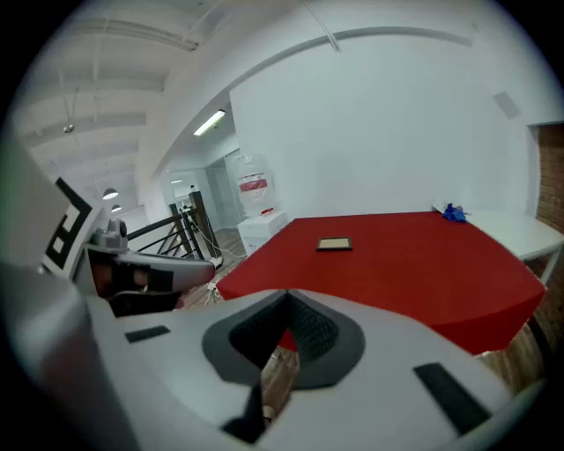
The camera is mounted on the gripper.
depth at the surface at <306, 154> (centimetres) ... 90.8
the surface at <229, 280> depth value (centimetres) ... 49.2
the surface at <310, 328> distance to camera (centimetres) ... 7.1
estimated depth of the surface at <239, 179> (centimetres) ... 88.5
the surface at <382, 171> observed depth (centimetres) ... 71.3
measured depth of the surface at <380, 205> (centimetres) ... 79.3
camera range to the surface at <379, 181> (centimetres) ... 74.5
